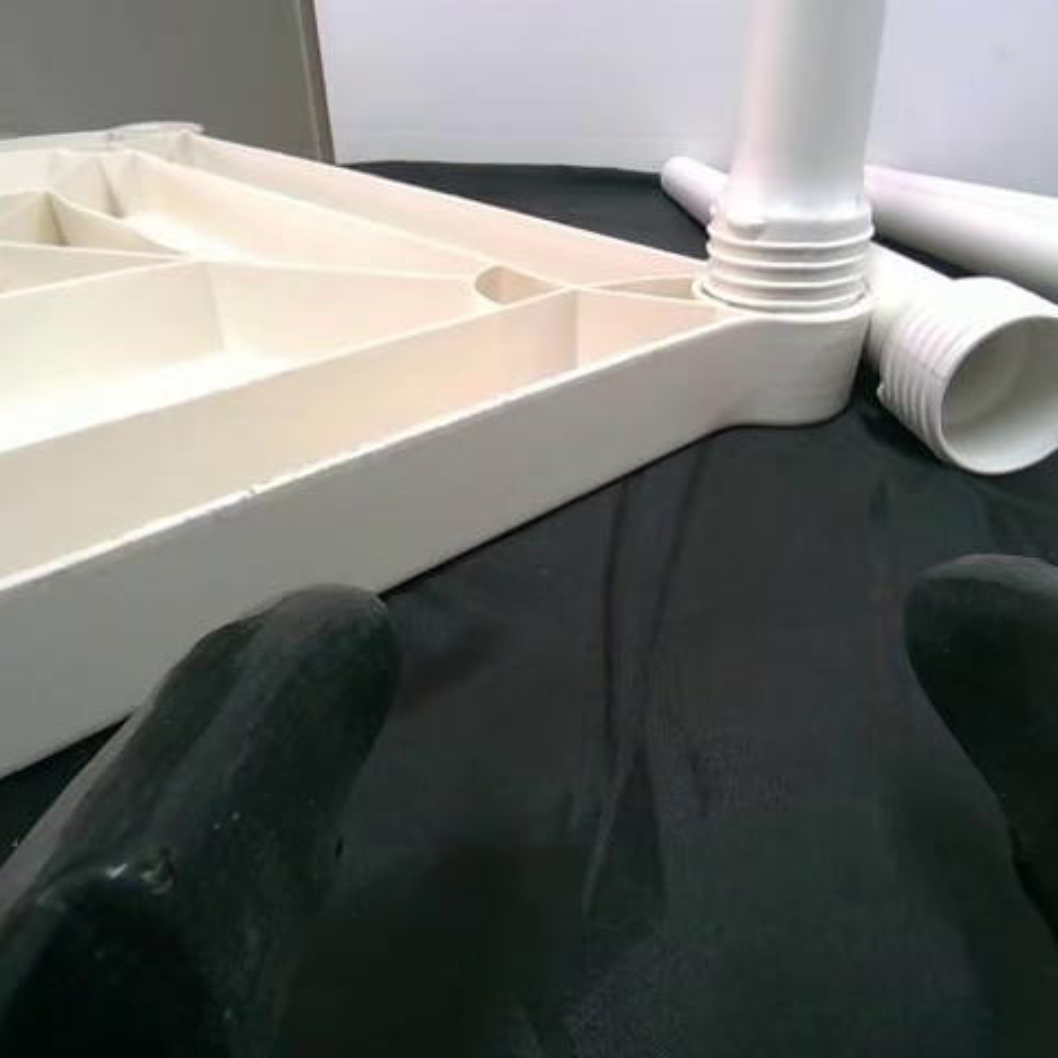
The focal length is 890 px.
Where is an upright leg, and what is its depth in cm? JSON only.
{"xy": [803, 113], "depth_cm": 22.0}
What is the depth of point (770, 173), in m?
0.227
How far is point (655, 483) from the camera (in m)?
0.227
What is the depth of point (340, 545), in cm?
16.3
